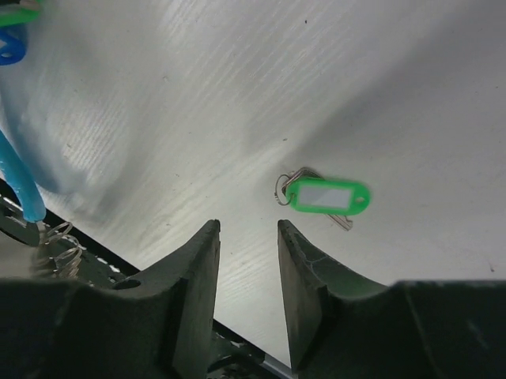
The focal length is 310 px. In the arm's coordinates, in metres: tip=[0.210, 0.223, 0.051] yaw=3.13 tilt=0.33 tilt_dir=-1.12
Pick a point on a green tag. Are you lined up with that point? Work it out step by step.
Green tag: at (315, 195)
Going straight down, the gripper lands at: (260, 178)
Gap right in the picture: about 0.033 m
Gap up in the picture: about -0.008 m
Picture right, in the arm's axes = (cos(yaw), sin(yaw)) = (cos(3.13), sin(3.13)) = (-1.000, 0.012)
Picture up, in the arm's axes = (-sin(yaw), cos(yaw)) = (-0.012, -1.000)
Move = gap right * picture right + gap up * picture up = 0.033 * (-1.000, 0.012) + (-0.008) * (-0.012, -1.000) = (-0.033, 0.008) m
Target = tip + move = (0.210, 0.223) + (-0.033, 0.008) = (0.177, 0.231) m
Length of the move = sqrt((-0.033)^2 + 0.008^2) = 0.034 m
Lined up (within 0.02 m)? 0.034 >= 0.02, so no
